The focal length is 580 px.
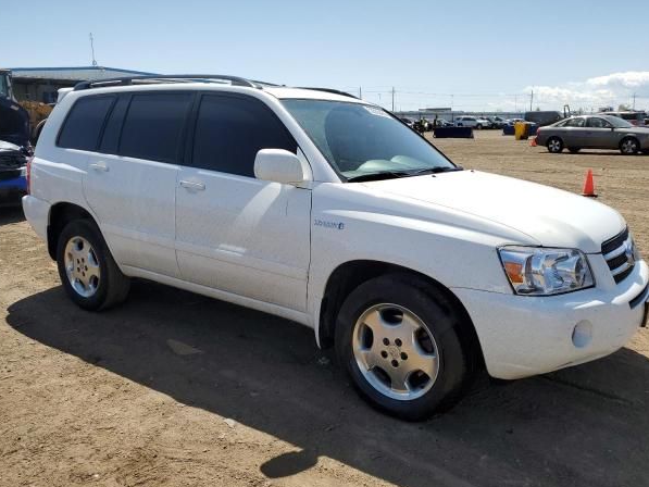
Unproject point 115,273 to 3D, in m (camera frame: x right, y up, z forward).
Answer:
(-1.72, -0.25, 4.80)

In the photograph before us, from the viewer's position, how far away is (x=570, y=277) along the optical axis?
9.47 feet

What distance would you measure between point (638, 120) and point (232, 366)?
44.3 m

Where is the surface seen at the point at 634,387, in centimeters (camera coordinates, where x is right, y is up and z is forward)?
(194, -90, 360)

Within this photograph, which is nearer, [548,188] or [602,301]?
[602,301]

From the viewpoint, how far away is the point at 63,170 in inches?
194

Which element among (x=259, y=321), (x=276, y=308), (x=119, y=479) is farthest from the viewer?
(x=259, y=321)

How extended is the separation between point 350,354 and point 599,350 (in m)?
1.33

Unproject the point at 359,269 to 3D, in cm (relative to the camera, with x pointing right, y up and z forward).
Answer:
(21, -15, 343)

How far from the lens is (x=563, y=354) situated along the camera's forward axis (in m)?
2.84

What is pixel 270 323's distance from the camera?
15.7 feet

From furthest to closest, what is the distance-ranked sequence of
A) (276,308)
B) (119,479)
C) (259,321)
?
(259,321), (276,308), (119,479)

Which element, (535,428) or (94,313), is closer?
(535,428)

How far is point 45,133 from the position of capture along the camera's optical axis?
17.1 feet

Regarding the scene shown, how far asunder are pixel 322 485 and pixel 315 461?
184 millimetres

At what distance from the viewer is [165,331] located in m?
4.65

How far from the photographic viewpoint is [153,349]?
14.1ft

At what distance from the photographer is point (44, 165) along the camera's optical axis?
16.7 feet

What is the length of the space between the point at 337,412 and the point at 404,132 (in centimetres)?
225

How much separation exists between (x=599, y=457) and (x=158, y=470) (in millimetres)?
2205

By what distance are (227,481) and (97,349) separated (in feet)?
6.55

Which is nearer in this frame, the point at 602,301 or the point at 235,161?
the point at 602,301

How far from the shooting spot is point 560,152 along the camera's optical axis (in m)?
23.3
